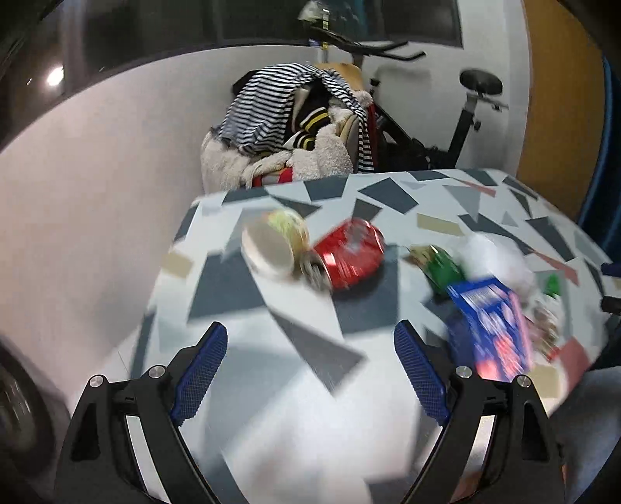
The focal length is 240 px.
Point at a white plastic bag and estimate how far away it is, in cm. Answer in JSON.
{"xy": [496, 256], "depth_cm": 22.0}
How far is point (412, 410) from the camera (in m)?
0.173
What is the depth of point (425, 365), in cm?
7.7
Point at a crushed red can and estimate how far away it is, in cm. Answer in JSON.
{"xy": [349, 257], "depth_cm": 27.5}
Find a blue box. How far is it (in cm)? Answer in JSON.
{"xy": [492, 330], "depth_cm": 15.9}
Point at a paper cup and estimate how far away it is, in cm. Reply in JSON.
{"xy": [271, 248], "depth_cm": 30.3}
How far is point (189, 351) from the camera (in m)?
0.083
